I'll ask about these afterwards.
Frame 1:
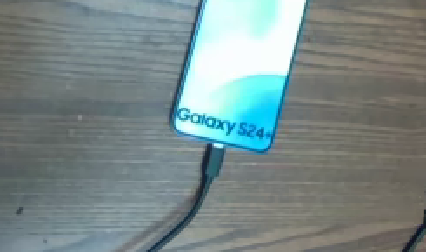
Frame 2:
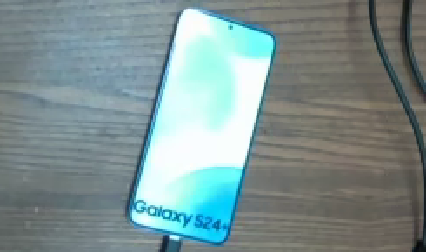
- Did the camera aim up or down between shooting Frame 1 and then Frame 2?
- up
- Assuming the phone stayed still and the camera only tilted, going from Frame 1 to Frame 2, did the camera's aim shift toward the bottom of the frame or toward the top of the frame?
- toward the top of the frame
